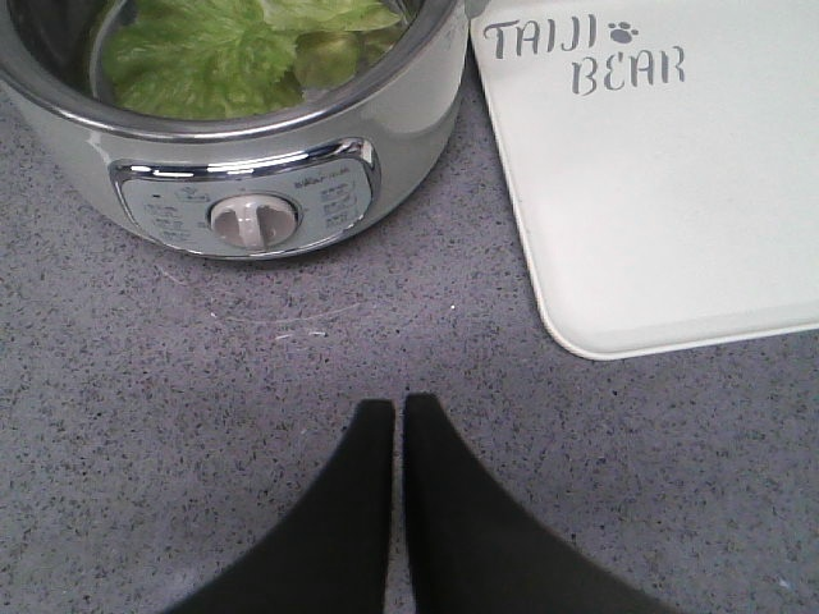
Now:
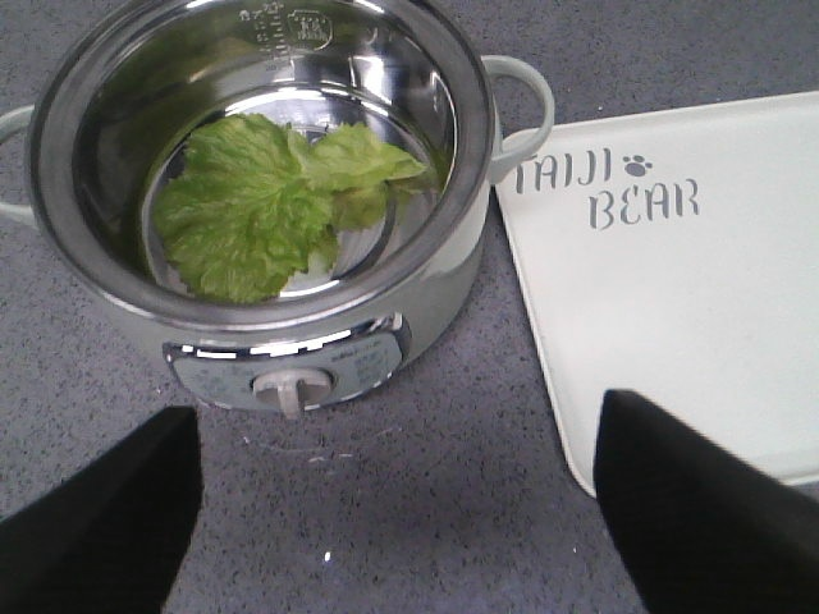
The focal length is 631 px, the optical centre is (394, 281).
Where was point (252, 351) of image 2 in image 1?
[209, 169]
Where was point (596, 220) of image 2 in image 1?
[579, 86]
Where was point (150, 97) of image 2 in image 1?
out of view
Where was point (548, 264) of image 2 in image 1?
[527, 128]
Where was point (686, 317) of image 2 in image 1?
[667, 181]
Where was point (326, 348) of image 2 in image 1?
[289, 169]
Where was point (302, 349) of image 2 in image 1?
[263, 169]
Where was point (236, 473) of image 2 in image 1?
[198, 332]
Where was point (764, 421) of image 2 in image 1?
[742, 280]
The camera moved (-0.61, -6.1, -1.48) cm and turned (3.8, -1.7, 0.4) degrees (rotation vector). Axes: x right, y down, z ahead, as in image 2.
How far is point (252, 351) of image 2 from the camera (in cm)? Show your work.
Same point in image 1: (209, 169)
Lens distortion: small
Without the rotation = (209, 169) rotated by (-3.8, 1.7, -0.4) degrees = (230, 214)
Parallax in y = 214 - 351 = -137 px
Pixels from centre = 214 - 281 = -67 px
Depth = (focal length * move down - pixels from centre * move ahead) / parallax = (631 * (-6.1) - (-67) * (-1.48)) / (-137) = (-3849.1 - 99.16) / (-137) = -3948.26 / (-137) = 28.8 cm
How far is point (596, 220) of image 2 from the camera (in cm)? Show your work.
Same point in image 1: (579, 86)
Lens distortion: small
Without the rotation = (579, 86) rotated by (-3.8, 1.7, -0.4) degrees = (595, 128)
Parallax in y = 128 - 220 = -92 px
Pixels from centre = 128 - 281 = -153 px
Depth = (focal length * move down - pixels from centre * move ahead) / parallax = (631 * (-6.1) - (-153) * (-1.48)) / (-92) = (-3849.1 - 226.44) / (-92) = -4075.54 / (-92) = 44.3 cm
